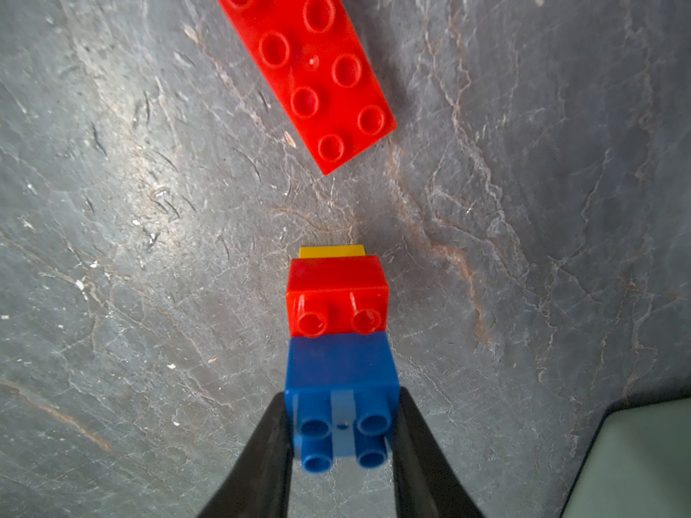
distance from camera to point (321, 200) - 13 cm
farther of point (96, 438) and point (599, 140) - Point (96, 438)
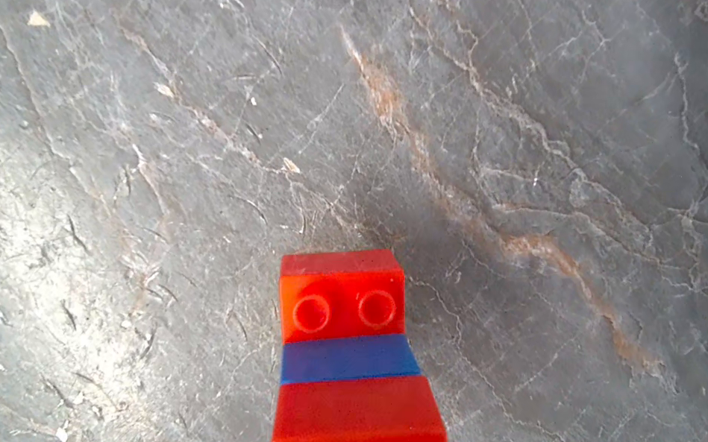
distance from camera to point (651, 240) - 20 cm
farther of point (547, 437) and point (299, 216) - Point (547, 437)
